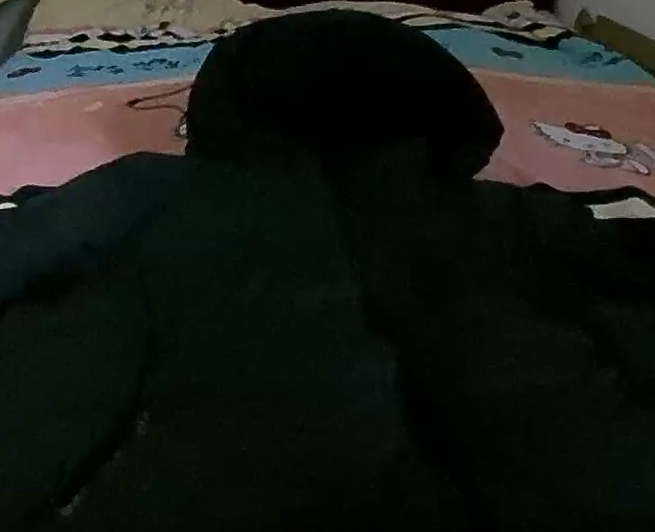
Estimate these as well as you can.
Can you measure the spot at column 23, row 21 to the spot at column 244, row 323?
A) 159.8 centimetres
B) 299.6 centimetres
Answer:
A) 159.8 centimetres
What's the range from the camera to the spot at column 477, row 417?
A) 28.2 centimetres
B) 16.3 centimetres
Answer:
A) 28.2 centimetres
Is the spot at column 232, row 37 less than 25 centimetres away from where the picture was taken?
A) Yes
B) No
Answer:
B) No
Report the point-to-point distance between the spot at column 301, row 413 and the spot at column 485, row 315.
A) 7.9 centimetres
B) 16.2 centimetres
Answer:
B) 16.2 centimetres
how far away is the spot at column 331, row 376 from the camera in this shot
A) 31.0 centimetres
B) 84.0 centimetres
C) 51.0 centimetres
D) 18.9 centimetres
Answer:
A) 31.0 centimetres
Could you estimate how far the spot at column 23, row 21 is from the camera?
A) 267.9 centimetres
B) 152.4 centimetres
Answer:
B) 152.4 centimetres
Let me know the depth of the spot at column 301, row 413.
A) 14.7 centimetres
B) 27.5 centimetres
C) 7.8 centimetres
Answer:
B) 27.5 centimetres
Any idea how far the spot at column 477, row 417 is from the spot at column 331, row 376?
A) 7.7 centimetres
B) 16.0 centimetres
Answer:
A) 7.7 centimetres
